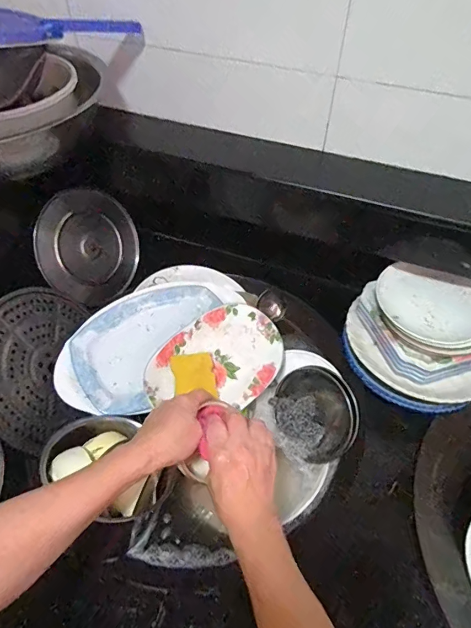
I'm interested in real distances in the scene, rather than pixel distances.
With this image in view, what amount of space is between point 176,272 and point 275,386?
0.956ft

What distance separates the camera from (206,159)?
746 millimetres

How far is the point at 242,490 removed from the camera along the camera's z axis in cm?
43.8

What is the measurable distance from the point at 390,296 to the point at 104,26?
0.61 meters

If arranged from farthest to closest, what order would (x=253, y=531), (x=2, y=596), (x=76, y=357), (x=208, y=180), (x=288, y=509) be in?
(x=208, y=180) > (x=76, y=357) > (x=288, y=509) > (x=253, y=531) > (x=2, y=596)

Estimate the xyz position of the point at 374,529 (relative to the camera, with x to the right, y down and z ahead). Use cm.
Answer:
(19.9, 30.8, 58.4)

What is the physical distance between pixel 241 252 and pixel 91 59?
41.2 centimetres

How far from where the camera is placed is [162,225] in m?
0.83

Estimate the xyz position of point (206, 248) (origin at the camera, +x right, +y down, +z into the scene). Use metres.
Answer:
(-0.060, -0.134, 0.841)

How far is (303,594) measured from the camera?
15.02 inches

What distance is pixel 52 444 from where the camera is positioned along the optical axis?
560 mm

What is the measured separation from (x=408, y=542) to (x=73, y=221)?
740 millimetres

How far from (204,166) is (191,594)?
2.222ft

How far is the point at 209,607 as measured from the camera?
1.706 ft

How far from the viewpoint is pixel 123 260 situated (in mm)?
837

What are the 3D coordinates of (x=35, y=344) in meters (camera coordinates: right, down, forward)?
(-0.330, 0.050, 0.675)

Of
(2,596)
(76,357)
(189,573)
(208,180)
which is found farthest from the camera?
(208,180)

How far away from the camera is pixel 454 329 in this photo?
62.6 cm

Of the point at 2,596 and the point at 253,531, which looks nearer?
the point at 2,596

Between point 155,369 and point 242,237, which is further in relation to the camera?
point 242,237

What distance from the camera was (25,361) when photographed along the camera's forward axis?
2.138ft

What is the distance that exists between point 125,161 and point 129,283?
9.54 inches

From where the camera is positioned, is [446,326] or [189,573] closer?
[189,573]
